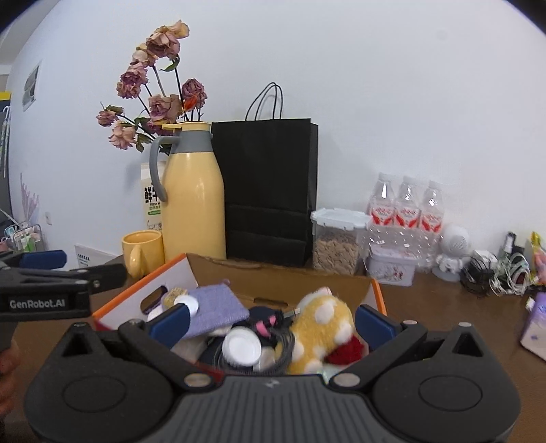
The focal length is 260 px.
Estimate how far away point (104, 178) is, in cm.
85.2
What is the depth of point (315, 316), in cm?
25.4
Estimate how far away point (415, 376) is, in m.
0.052
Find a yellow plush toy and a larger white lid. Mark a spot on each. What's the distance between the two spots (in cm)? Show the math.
Yellow plush toy: pixel (323, 326), depth: about 24.9 cm
Larger white lid: pixel (342, 219), depth: about 49.3 cm
Difference across the image: about 16.2 cm
Depth difference = 49.3 - 24.9 = 24.4 cm
Distance = sqrt(difference across the image^2 + depth difference^2) = sqrt(16.2^2 + 24.4^2) = 29.3 cm
